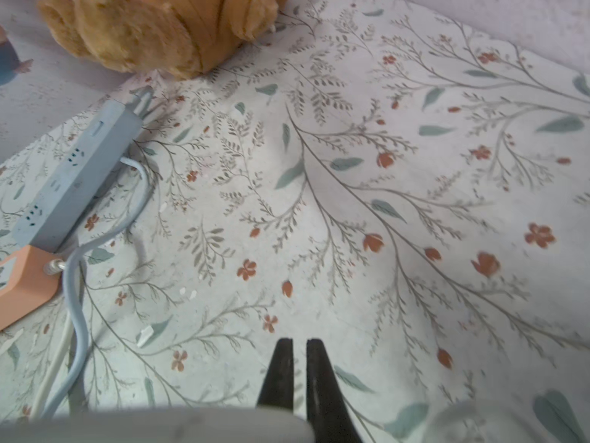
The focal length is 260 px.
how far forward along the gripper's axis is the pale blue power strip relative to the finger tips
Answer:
199 mm
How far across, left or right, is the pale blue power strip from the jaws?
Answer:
left 248 mm
